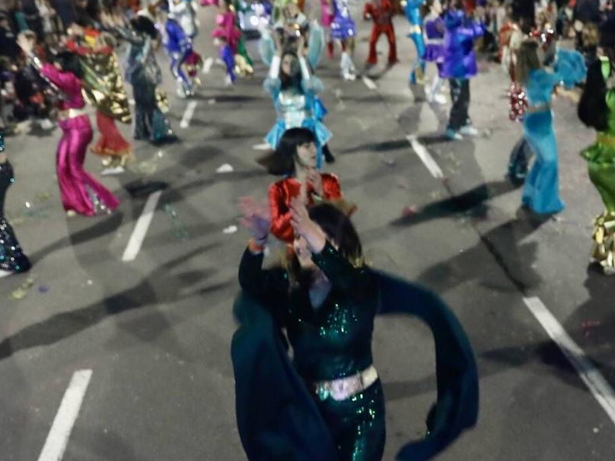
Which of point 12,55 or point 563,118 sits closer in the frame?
point 563,118

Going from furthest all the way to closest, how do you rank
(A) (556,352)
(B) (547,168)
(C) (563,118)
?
(C) (563,118) → (B) (547,168) → (A) (556,352)

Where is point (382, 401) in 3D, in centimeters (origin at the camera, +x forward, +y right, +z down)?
(421, 33, 73)

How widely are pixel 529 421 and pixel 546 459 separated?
0.45 meters

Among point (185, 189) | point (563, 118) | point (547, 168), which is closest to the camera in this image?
point (547, 168)

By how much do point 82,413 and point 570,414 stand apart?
3.20 meters

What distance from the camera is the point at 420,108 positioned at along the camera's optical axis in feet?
52.8

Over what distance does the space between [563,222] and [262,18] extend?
1025 centimetres

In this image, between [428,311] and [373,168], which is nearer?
[428,311]

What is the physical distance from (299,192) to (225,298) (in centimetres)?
447

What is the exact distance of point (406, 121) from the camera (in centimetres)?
1519

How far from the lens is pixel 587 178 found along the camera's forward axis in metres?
11.2

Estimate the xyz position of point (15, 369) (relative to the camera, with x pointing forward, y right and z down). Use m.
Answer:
(7.68, -2.09, 1.01)

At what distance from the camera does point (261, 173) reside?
493 inches

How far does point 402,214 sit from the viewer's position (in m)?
10.5

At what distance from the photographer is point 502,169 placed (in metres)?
11.9

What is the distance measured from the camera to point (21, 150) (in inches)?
598

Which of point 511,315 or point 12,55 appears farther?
point 12,55

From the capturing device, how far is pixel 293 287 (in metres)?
4.13

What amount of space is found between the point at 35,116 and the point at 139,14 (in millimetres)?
2653

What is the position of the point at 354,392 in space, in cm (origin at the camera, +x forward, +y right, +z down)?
(418, 21, 68)

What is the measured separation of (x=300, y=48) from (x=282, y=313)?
31.5 ft

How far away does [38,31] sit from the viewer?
795 inches
